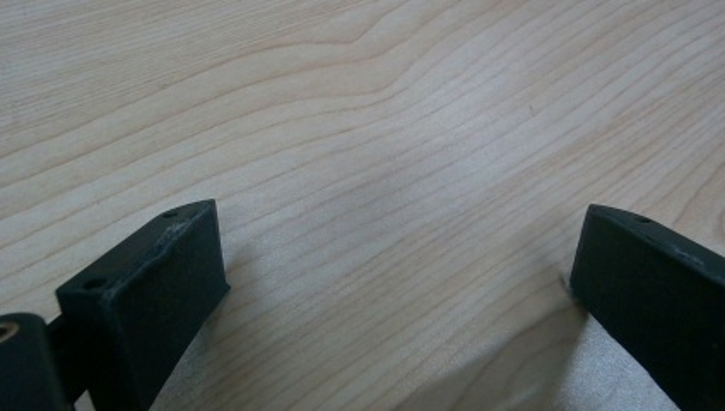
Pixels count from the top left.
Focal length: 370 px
Q: How far is the spot at (x=341, y=271) from where the picture was taken?
a. 40.7 centimeters
b. 20.3 centimeters
c. 10.1 centimeters
d. 5.0 centimeters
A: c
Q: Say how far the spot at (x=94, y=160) is from the spot at (x=498, y=170).
a. 3.5 centimeters
b. 1.8 centimeters
c. 12.6 centimeters
d. 6.6 centimeters
A: c
Q: I want the one farther from the camera, the spot at (x=498, y=170) or the spot at (x=358, y=52).
a. the spot at (x=498, y=170)
b. the spot at (x=358, y=52)
A: b
Q: The spot at (x=495, y=375) closer than the spot at (x=631, y=124)?
a. No
b. Yes
A: b
